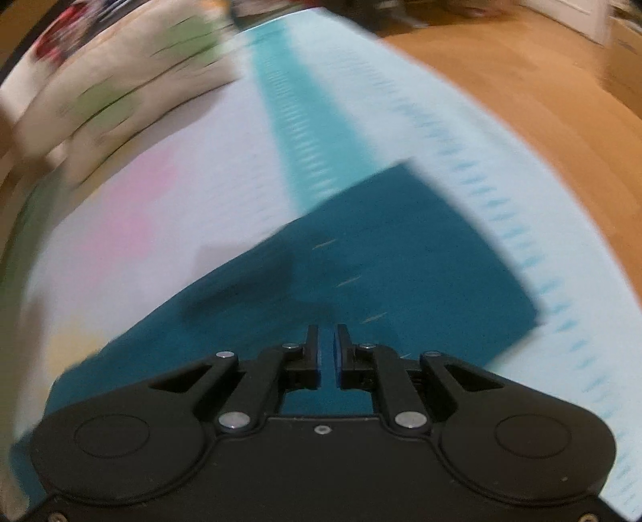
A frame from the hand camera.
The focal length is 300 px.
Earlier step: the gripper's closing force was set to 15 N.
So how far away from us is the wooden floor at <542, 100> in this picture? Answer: 48 inches
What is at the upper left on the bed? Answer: It is a pair of pale pillows with green patches.
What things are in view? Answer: Bed, pillows, teal cloth, wooden floor, black gripper
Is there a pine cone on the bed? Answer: No, there is no pine cone on the bed.
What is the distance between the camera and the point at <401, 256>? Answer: 11 inches
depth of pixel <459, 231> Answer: 10 inches
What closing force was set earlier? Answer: 15 N
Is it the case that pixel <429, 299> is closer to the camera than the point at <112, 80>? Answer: yes
